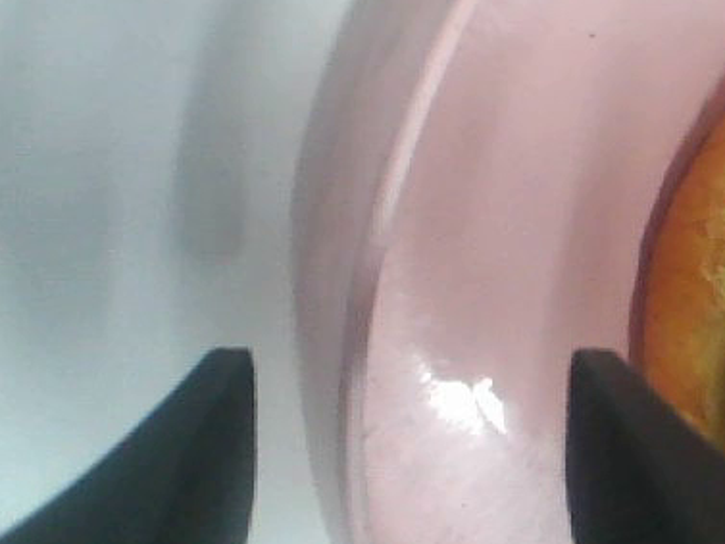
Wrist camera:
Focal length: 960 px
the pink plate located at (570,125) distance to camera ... 6.9 in
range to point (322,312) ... 6.0 in
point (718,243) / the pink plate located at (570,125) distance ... 1.5 in
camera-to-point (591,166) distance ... 7.2 in
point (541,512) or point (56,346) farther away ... point (541,512)
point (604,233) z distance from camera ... 7.5 in
